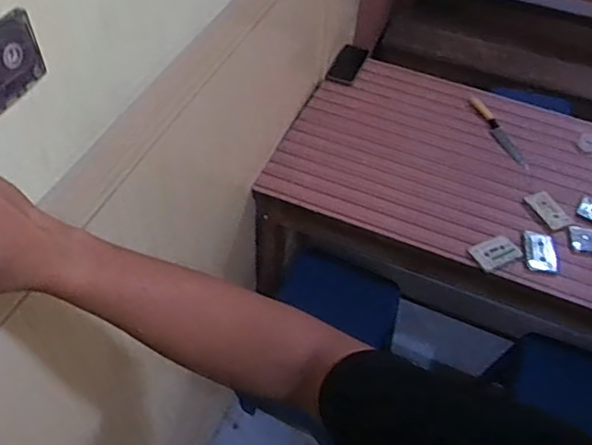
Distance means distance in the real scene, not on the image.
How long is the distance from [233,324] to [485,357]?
1.51 m

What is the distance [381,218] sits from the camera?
1.24 metres

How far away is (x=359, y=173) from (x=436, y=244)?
0.25 metres

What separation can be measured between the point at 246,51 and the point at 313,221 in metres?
0.39

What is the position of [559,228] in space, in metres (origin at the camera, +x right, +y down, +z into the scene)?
(0.588, 0.013, 1.287)

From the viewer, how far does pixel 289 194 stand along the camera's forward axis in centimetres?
127.6

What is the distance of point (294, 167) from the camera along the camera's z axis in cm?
133.3

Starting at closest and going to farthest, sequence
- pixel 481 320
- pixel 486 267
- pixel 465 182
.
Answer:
pixel 486 267 < pixel 465 182 < pixel 481 320

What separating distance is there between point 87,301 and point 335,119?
1.12 metres

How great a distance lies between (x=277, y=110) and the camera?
1359 mm

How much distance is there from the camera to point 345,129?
1.45 meters

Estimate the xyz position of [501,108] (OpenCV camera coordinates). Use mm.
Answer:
(536, -299, 1506)

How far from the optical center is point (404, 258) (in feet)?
4.27

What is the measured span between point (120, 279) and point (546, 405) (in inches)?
63.05

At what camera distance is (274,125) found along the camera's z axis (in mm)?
1357

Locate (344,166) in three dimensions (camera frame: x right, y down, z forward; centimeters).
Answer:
(11.3, -13.0, 135.4)

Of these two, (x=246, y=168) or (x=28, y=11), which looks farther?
(x=246, y=168)

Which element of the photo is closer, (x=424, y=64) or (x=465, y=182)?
(x=465, y=182)

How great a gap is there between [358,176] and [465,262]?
0.31 m

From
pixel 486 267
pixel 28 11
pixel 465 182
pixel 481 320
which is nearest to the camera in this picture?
pixel 28 11

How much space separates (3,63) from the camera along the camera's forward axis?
1.592 feet

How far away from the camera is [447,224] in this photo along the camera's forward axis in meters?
1.24

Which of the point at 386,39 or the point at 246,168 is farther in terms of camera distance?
the point at 386,39
